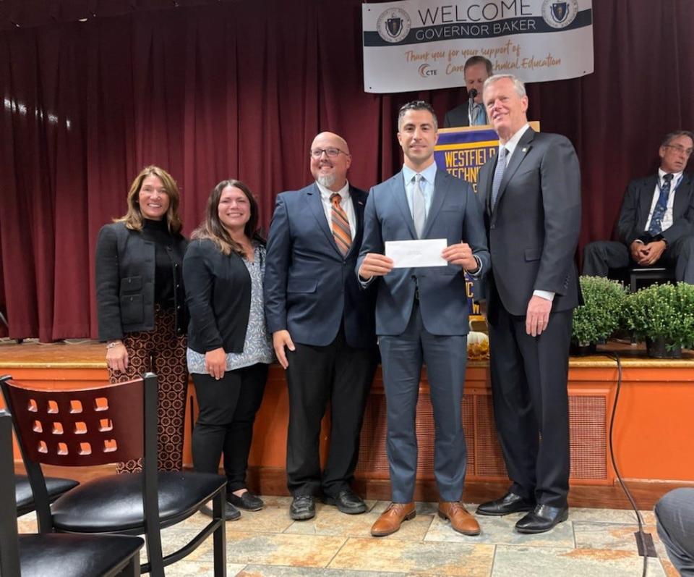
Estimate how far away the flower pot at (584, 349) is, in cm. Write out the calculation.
Endpoints: (570, 348), (596, 350)
Physical size ≈ 11.1 cm
Apparent size = √((596 − 570)² + (350 − 348)²) = 26 px
Focal length ≈ 670 px
Distance = focal length × physical size ÷ apparent size = 670 × 11.1 ÷ 26 = 286.0 cm
